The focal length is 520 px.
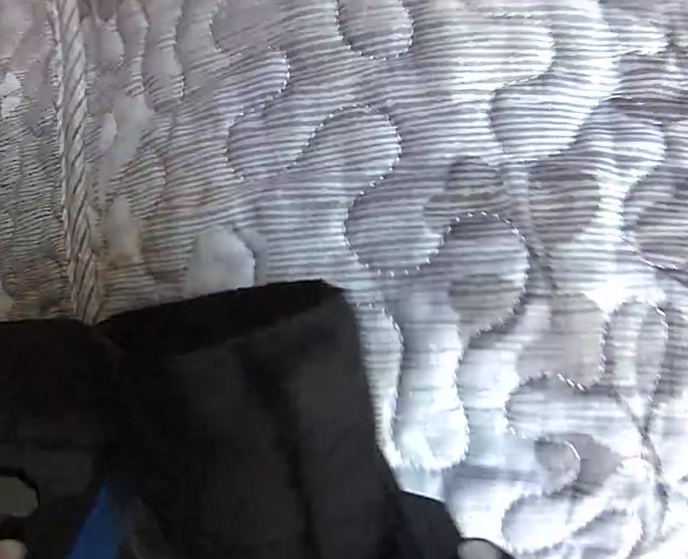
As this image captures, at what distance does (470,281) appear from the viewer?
125mm

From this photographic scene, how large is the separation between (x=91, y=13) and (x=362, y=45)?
4.33 inches

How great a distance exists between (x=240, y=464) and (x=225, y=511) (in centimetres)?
1.3

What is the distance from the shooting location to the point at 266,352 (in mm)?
94

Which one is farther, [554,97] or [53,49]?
[53,49]

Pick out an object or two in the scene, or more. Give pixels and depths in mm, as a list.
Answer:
- pants (256, 451): 95 mm
- mattress (577, 114): 114 mm

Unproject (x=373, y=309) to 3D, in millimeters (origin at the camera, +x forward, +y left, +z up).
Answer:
(133, -8, -7)

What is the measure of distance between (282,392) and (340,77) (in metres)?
0.080

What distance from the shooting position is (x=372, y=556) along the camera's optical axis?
0.328 ft

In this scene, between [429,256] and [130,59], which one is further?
[130,59]

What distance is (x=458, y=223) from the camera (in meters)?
0.124

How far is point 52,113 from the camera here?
175 millimetres

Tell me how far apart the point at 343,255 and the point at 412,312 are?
2.3cm

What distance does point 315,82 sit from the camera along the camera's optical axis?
12.8 cm

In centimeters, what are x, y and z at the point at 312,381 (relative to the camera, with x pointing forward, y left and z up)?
(9.7, 0.6, -1.9)

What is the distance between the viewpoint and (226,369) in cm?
9.4

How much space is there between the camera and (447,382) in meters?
0.131

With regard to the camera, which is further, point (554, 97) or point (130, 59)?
point (130, 59)
